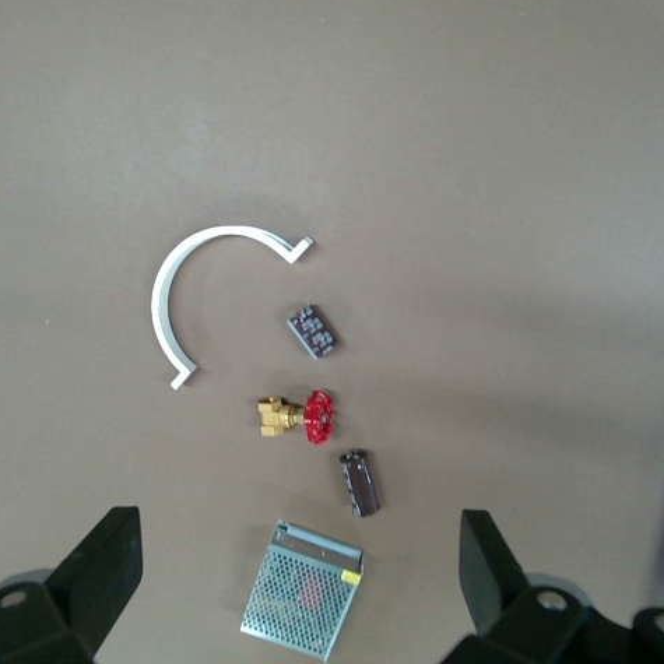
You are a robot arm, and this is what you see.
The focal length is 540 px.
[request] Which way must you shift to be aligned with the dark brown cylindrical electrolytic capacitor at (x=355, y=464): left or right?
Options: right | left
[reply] right
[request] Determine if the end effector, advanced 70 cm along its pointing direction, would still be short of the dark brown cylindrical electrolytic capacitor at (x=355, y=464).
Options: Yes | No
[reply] No
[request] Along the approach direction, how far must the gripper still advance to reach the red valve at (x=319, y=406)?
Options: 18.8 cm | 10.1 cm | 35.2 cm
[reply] 35.2 cm
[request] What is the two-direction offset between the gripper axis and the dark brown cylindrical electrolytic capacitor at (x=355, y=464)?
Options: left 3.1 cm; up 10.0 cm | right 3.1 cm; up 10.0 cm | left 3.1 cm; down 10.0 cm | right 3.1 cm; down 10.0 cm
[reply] right 3.1 cm; down 10.0 cm
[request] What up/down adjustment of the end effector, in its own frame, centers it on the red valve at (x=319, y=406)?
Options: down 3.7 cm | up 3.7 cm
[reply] down 3.7 cm
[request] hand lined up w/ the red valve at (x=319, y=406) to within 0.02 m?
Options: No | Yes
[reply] No
